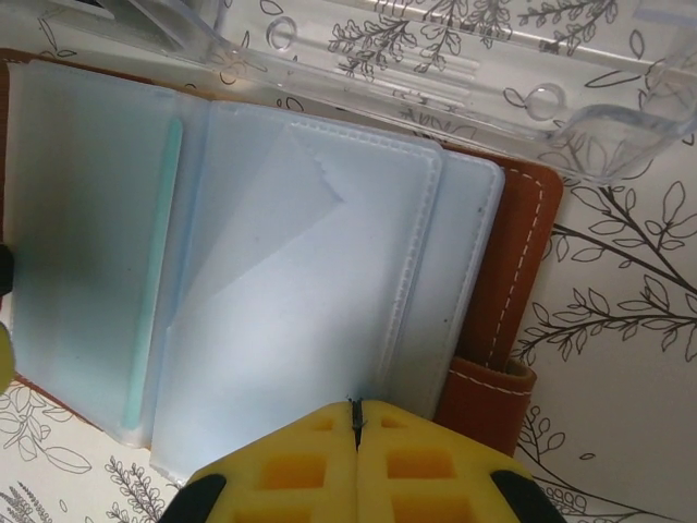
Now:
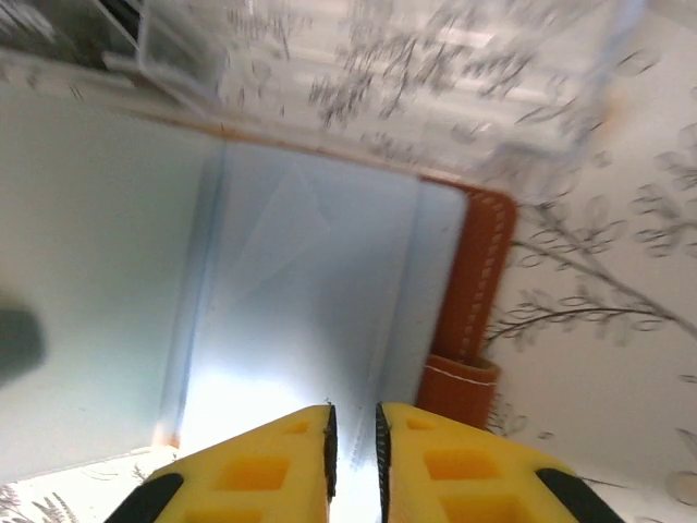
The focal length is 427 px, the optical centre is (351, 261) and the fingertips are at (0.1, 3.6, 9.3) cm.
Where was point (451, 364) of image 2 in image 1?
[478, 369]
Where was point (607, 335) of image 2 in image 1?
[673, 347]
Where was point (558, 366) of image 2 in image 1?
[610, 379]
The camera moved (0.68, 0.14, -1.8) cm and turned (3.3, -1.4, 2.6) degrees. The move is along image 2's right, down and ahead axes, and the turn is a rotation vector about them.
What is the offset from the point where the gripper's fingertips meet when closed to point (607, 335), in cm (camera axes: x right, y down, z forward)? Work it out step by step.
In image 1: (673, 347)
Lens distortion: small
Corrected for the turn = (673, 347) rotated by (-3.3, 1.4, -2.6) degrees = (698, 359)
Disparity in x = 698 - 607 = 91 px
Pixels from centre = 698 - 351 = 347 px
Depth = (focal length * move right - pixels from centre * move ahead) / disparity = (427 * 0.68 - 347 * (-1.8)) / 91 = (290.36 - (-624.6)) / 91 = 914.96 / 91 = 10.1 cm
Right of the camera = (x - centre x) * depth / focal length = (607 - 351) * 10.1 / 427 = 6.1 cm
Down from the camera = (y - centre y) * depth / focal length = (335 - 261) * 10.1 / 427 = 1.8 cm
From the fingertips = (right, down, depth) - fingertips = (6.1, 1.8, 10.1) - (0.1, 3.6, 9.3) = (6.0, -1.8, 0.8) cm
Is that point where the fingertips would close? no
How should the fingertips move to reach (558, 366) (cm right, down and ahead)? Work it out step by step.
In image 1: (610, 379)
Lens distortion: small
Corrected for the turn = (610, 379) rotated by (-3.3, 1.4, -2.6) degrees = (635, 395)
Disparity in x = 635 - 558 = 77 px
Pixels from centre = 635 - 351 = 284 px
Depth = (focal length * move right - pixels from centre * move ahead) / disparity = (427 * 0.68 - 284 * (-1.8)) / 77 = (290.36 - (-511.2)) / 77 = 801.56 / 77 = 10.4 cm
Right of the camera = (x - centre x) * depth / focal length = (558 - 351) * 10.4 / 427 = 5.0 cm
Down from the camera = (y - centre y) * depth / focal length = (366 - 261) * 10.4 / 427 = 2.6 cm
From the fingertips = (right, down, depth) - fingertips = (5.0, 2.6, 10.4) - (0.1, 3.6, 9.3) = (4.9, -1.0, 1.1) cm
Is that point where the fingertips would close? maybe
